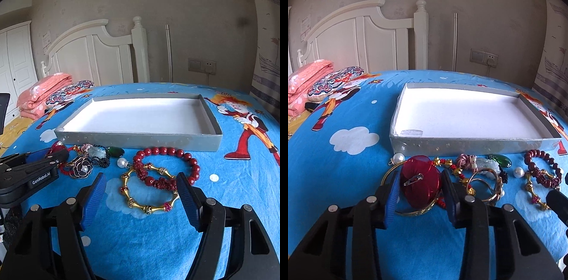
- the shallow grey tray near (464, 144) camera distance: 0.15 meters
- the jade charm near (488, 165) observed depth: 0.14 meters
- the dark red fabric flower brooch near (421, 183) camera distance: 0.11 meters
